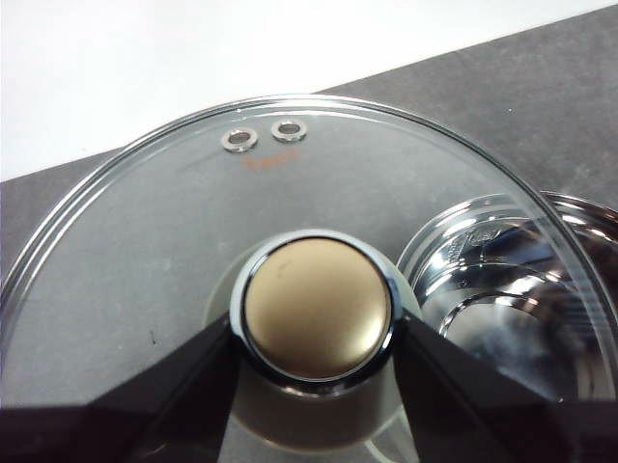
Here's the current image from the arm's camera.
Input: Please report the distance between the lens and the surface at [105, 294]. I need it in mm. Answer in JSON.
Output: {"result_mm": 507}
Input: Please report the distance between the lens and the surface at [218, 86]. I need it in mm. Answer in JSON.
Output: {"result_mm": 619}
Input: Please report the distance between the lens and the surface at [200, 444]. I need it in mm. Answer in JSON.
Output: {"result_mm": 95}
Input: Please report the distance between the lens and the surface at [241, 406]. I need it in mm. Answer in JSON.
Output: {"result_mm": 115}
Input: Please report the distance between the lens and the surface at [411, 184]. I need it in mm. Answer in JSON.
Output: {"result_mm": 542}
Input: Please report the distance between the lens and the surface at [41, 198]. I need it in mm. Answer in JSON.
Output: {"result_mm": 588}
